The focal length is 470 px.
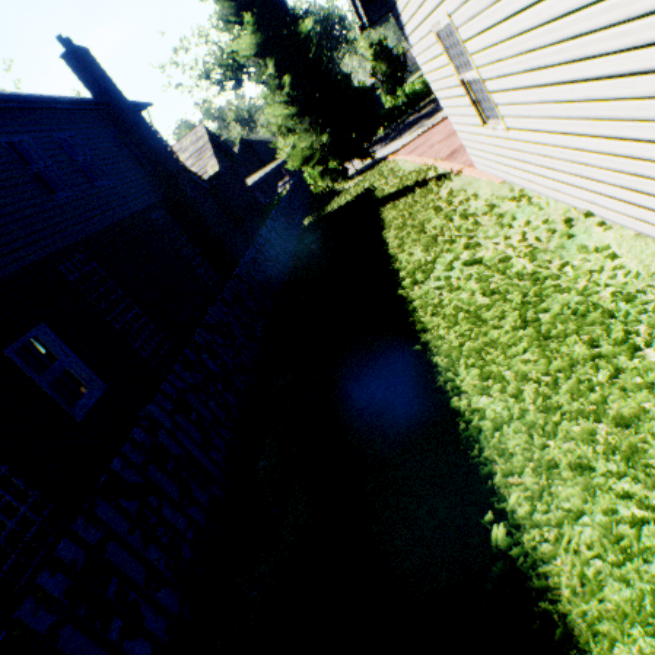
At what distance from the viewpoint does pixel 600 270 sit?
160 inches

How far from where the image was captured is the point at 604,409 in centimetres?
294

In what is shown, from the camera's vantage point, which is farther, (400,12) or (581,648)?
(400,12)

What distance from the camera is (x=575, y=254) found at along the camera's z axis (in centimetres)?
456

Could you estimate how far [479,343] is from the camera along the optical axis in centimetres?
418

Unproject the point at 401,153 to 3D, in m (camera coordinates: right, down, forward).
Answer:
(3.06, -7.16, 18.84)

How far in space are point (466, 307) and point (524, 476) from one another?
222cm

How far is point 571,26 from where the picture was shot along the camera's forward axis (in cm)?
320

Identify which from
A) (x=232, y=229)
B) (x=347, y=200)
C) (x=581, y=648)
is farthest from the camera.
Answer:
(x=232, y=229)

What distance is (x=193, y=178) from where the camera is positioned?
16.6 metres

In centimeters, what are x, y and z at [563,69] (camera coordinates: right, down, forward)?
(190, -208, 365)

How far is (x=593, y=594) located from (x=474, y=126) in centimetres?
673

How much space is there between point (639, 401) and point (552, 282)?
6.04 feet

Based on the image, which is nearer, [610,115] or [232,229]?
[610,115]

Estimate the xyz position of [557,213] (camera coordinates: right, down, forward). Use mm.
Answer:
(2743, -1362, 5479)

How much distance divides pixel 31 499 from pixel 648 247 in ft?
25.5

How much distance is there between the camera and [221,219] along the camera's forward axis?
17.1 meters

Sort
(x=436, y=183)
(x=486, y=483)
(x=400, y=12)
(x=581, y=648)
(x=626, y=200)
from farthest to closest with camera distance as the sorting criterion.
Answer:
(x=436, y=183), (x=400, y=12), (x=626, y=200), (x=486, y=483), (x=581, y=648)

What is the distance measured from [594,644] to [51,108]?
1480 centimetres

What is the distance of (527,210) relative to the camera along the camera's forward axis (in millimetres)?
6050

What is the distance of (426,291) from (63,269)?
24.6 feet

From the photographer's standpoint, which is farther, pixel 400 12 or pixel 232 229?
pixel 232 229

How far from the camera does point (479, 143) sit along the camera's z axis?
758cm
